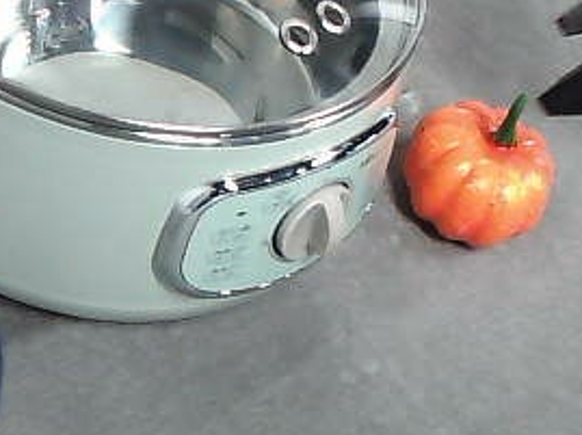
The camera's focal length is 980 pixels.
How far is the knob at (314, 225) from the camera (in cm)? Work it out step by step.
Real size ≈ 3.5 cm
Endpoints: (277, 250), (348, 203)
Size in the image = √((348 - 277)² + (250 - 203)²) = 85 px
Distance = focal length · real size / size in the image = 980 · 3.5 / 85 = 40.4 cm
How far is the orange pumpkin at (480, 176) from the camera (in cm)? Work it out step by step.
Real size ≈ 8.0 cm
Endpoints: (459, 101), (499, 241)
Size in the image = √((499 - 459)² + (241 - 101)²) = 146 px
Distance = focal length · real size / size in the image = 980 · 8.0 / 146 = 53.7 cm
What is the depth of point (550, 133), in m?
0.629
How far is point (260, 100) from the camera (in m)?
0.518
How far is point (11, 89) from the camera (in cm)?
34.3
